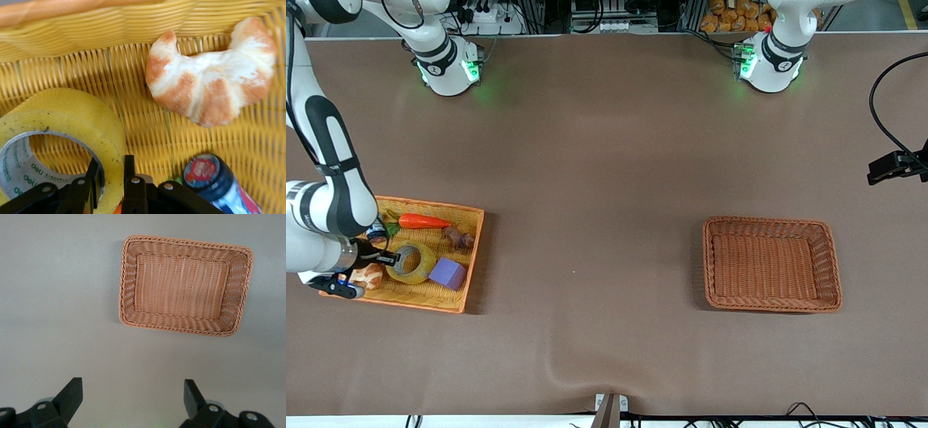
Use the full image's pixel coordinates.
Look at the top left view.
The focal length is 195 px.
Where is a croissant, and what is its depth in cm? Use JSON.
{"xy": [210, 83], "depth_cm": 14.5}
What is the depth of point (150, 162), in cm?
22.2
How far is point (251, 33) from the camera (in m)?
0.140
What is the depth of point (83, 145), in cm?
13.6
